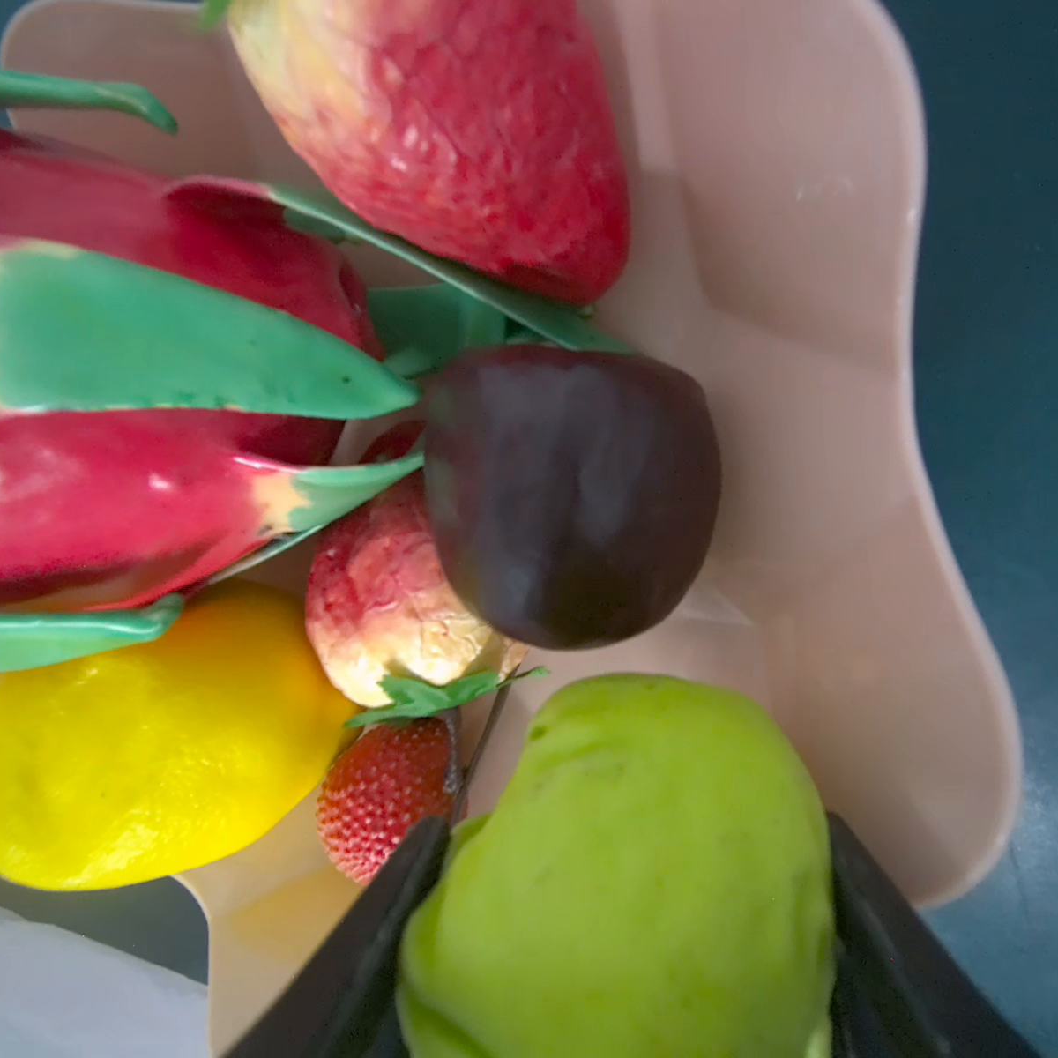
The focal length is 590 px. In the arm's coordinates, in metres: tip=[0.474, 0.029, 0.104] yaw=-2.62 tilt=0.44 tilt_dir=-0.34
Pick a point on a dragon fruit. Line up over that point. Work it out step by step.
Dragon fruit: at (26, 413)
Where the gripper would land: (612, 850)
Gap right in the image ≈ -0.077 m
Gap up in the image ≈ 0.064 m
Image right, in the arm's axes = (cos(yaw), sin(yaw)) = (cos(-2.62), sin(-2.62)) = (-0.867, -0.498)
Image up, in the arm's axes = (-sin(yaw), cos(yaw)) = (0.498, -0.867)
Move = gap right · image right + gap up · image up = -0.077 · (-0.867, -0.498) + 0.064 · (0.498, -0.867) = (0.099, -0.017) m
New position = tip + move = (0.474, 0.029) + (0.099, -0.017) = (0.573, 0.012) m
Distance to move = √(0.099² + (-0.017)²) = 0.100 m
Lined up already (within 0.02 m)? 0.100 ≥ 0.02, so no
